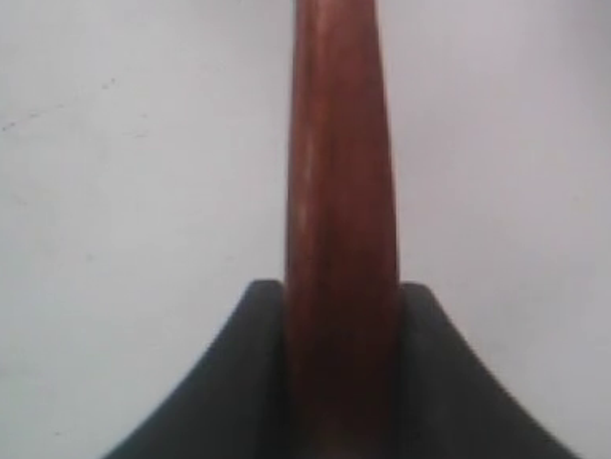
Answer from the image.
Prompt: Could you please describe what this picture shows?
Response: A blurry close-up shows a long, reddish-brown object running down the middle of the view, with dark gripper fingers on either side and a whitish surface behind.

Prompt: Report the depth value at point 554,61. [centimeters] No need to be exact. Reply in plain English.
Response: It's about 29 centimetres away.

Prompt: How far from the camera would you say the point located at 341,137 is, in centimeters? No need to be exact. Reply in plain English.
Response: It's roughly 11 centimetres from the lens.

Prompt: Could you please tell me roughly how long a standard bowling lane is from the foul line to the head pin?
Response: It is 60 feet, or about 18.3 metres, long.

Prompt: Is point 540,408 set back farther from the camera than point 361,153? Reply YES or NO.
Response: YES

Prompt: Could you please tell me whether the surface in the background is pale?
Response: Yes, it is pale.

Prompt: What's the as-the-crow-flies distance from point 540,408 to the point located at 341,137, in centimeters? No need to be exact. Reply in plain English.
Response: They're about 31 centimetres apart.

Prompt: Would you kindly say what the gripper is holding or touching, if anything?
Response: It appears to be holding a long, smooth, reddish-brown object between its fingers.

